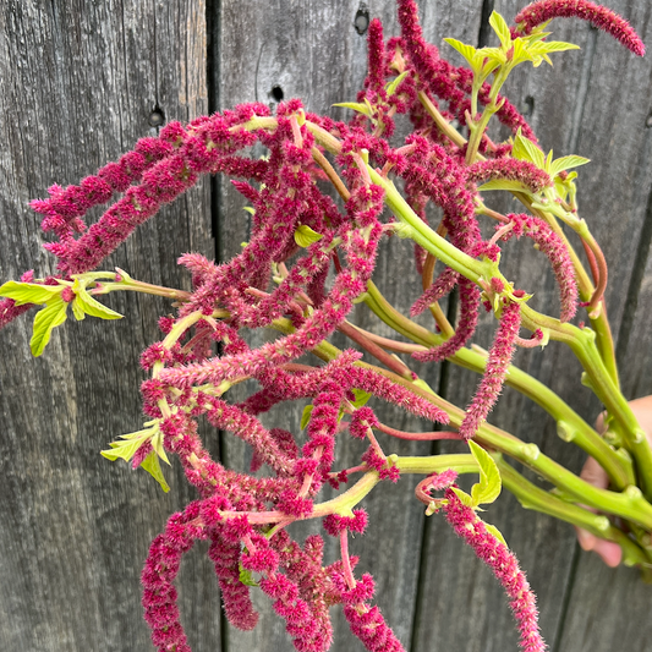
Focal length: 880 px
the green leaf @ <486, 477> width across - 1.4 centimeters
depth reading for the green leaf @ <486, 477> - 40.9 centimeters
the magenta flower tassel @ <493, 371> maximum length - 6.4 centimeters
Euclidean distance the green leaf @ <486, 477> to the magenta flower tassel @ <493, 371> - 5.2 centimeters
